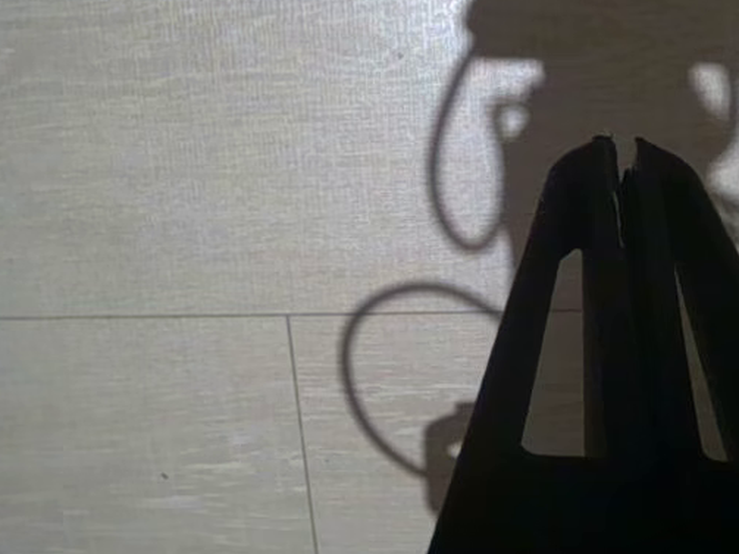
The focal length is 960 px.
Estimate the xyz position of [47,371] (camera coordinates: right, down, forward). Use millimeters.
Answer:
(-172, 50, 568)

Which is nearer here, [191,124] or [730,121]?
[730,121]

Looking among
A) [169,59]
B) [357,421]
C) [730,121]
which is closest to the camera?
[730,121]

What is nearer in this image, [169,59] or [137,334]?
[169,59]

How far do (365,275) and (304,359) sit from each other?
6.0 cm

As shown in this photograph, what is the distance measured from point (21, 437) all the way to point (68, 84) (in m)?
0.210

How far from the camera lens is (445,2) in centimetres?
44.9

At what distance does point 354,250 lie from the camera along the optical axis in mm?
504

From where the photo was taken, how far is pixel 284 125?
0.486m

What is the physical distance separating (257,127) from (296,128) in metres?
0.019

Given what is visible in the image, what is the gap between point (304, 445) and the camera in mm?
555

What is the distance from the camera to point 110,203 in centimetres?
52.1

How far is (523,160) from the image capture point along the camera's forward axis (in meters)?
0.469

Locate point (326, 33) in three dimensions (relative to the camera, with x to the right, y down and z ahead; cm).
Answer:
(-1.9, -11.8, 46.5)

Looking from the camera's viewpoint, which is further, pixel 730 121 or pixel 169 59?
pixel 169 59

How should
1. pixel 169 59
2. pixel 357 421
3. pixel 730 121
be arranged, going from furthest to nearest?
pixel 357 421
pixel 169 59
pixel 730 121

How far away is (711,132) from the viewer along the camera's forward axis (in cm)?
44.7

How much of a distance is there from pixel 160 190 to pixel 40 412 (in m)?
0.156

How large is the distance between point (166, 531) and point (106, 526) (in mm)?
36

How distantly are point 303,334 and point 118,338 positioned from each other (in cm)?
10.1

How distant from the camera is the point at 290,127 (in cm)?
48.6

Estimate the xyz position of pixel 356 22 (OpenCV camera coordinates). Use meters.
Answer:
(-0.005, -0.122, 0.461)

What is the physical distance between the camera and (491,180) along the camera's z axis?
47.6 centimetres
